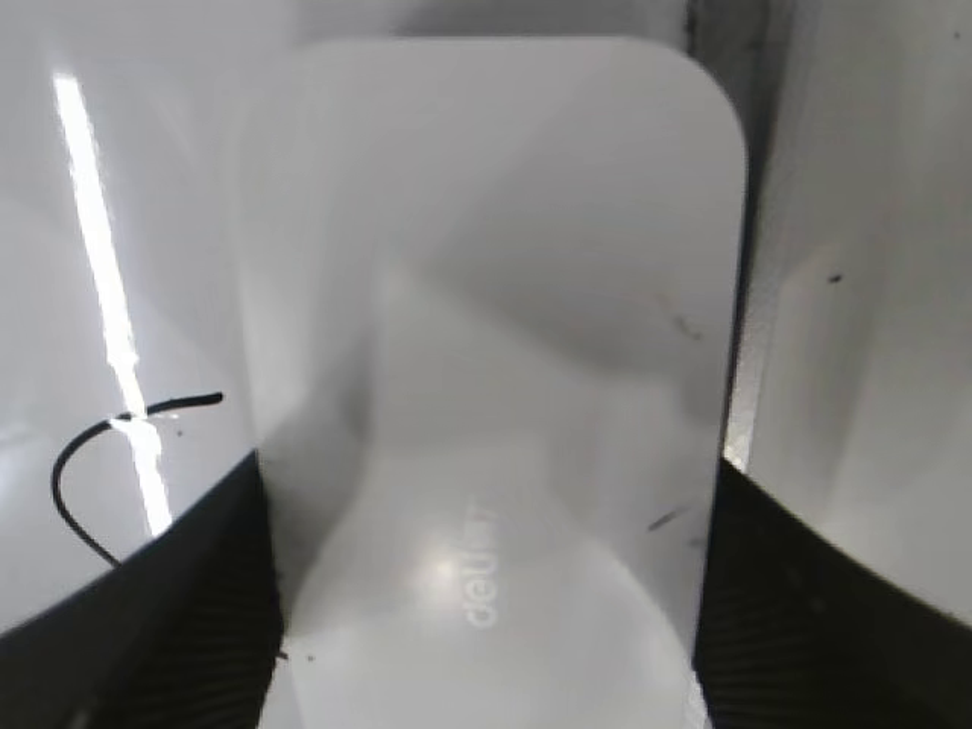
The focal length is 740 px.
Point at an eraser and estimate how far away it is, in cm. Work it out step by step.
Position in the image: (488, 380)
Opposite edges: (249, 382), (725, 382)
Span in pixels = 725 - 249 = 476 px
True span ≈ 5.9 cm
Distance = focal length · true span / span in pixels = 740 · 5.9 / 476 = 9.2 cm
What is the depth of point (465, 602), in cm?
10.2
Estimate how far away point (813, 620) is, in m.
0.08
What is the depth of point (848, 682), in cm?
7.0
